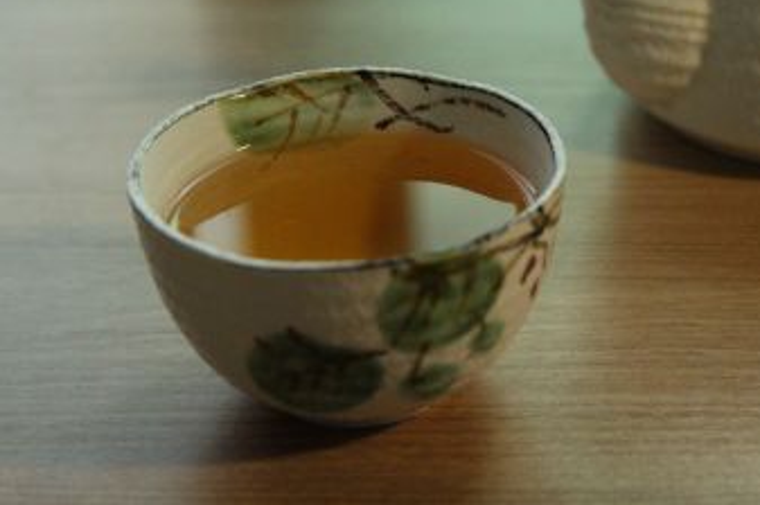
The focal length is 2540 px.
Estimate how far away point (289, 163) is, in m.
0.58
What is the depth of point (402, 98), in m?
0.58
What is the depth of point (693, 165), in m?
0.68
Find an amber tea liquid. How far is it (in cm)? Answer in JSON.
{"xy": [350, 197], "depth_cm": 57.7}
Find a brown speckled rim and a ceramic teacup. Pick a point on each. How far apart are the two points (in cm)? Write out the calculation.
Brown speckled rim: pixel (352, 264), depth ≈ 50.7 cm
Ceramic teacup: pixel (350, 303), depth ≈ 51.1 cm
Gap across the image ≈ 0.8 cm
Depth gap = 51.1 - 50.7 = 0.4 cm
Distance = √(gap across the image² + depth gap²) = √(0.8² + 0.4²) = 0.9 cm
